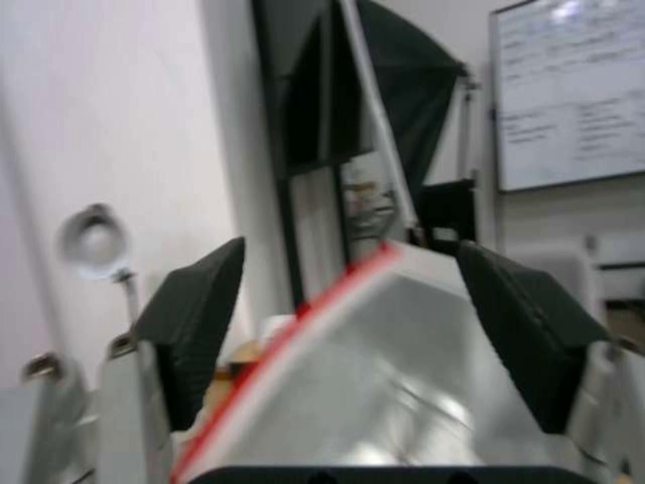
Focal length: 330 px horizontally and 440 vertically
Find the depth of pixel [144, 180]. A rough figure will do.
88 centimetres
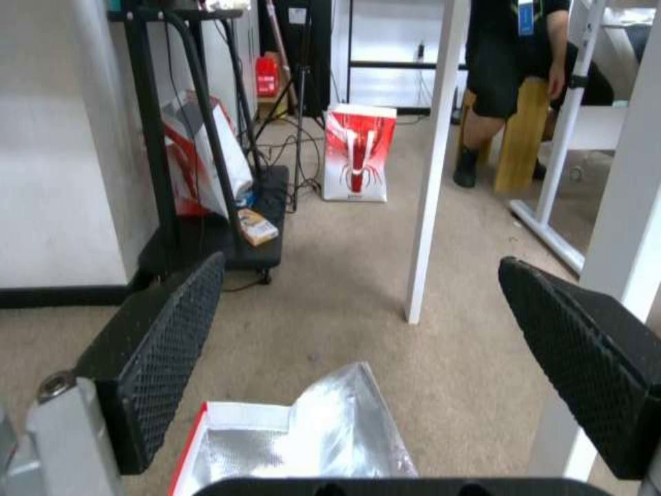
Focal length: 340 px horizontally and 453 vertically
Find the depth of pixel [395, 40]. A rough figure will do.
262 centimetres
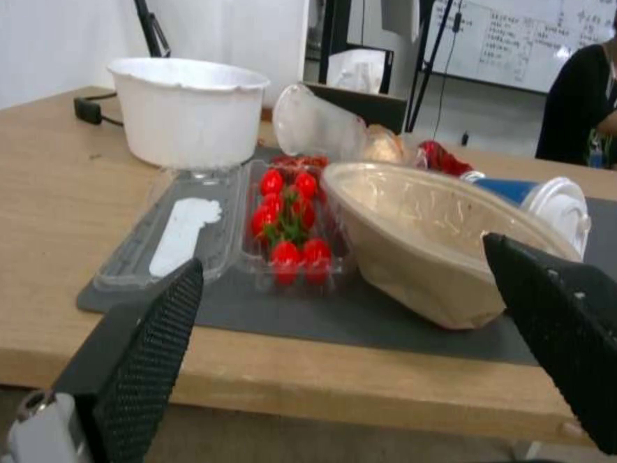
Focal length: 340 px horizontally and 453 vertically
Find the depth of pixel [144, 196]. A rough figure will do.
39 centimetres
